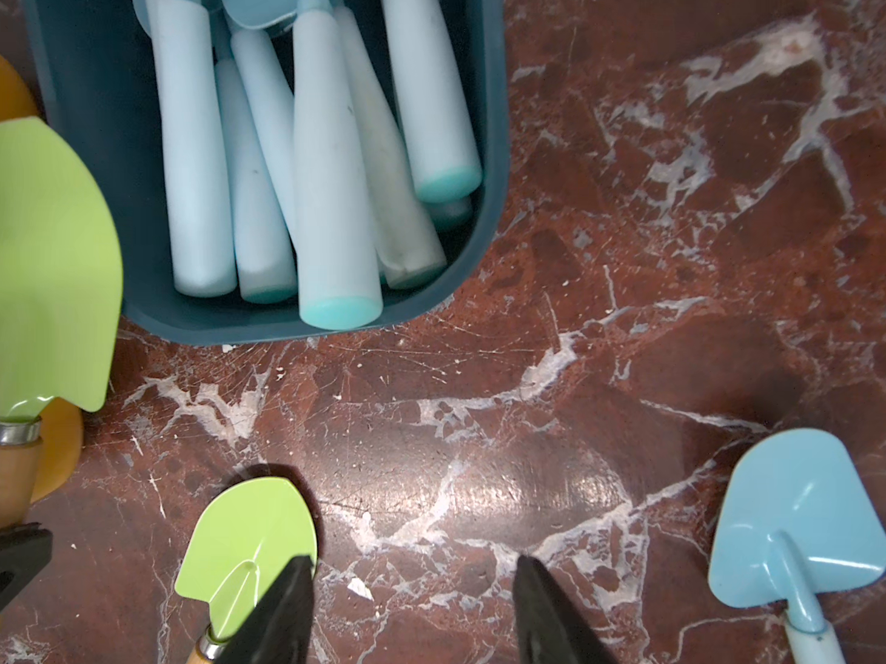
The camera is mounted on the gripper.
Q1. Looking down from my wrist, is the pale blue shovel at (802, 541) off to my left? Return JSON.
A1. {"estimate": false}

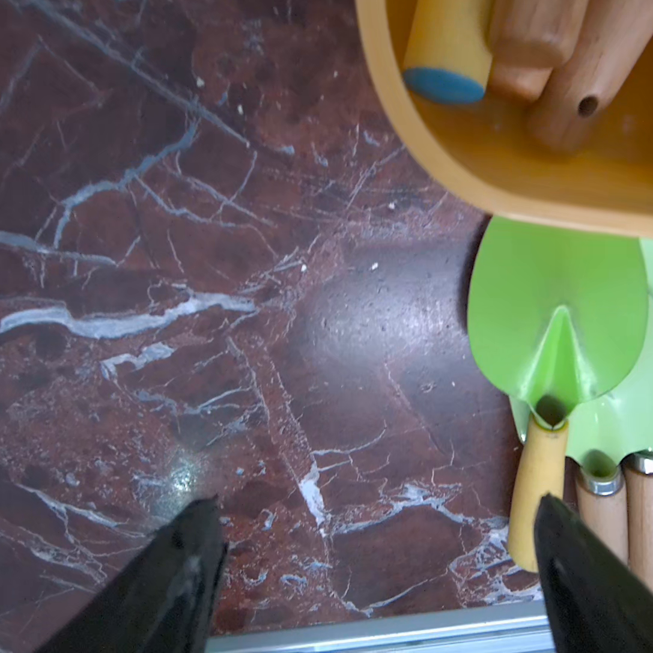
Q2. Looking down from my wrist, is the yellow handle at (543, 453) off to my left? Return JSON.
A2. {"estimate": false}

